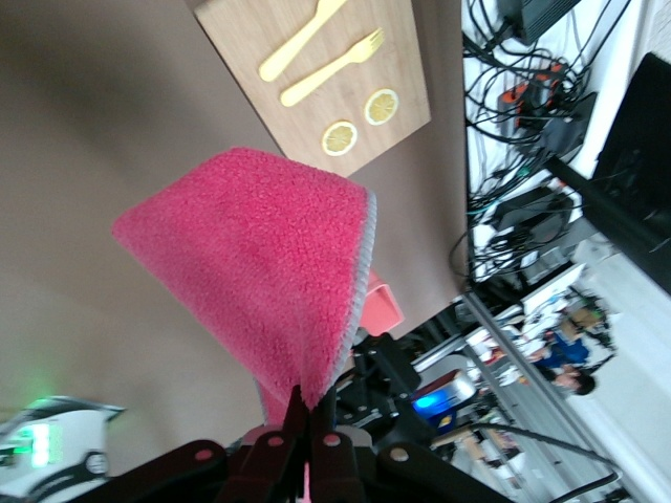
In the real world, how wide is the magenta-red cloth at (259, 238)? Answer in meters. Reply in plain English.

The magenta-red cloth at (259, 238) measures 0.099 meters across.

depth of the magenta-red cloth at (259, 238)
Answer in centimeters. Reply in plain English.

From the viewpoint of this photo, the magenta-red cloth at (259, 238) is 18.9 centimeters away.

